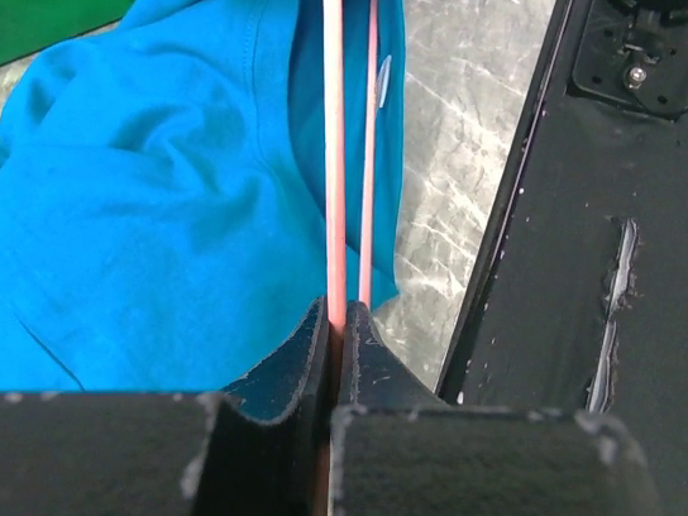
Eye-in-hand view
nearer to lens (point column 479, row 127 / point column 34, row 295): point column 34, row 295
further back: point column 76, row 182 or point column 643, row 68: point column 643, row 68
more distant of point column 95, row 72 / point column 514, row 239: point column 514, row 239
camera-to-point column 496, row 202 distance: 277 millimetres
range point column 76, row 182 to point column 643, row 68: 319 millimetres
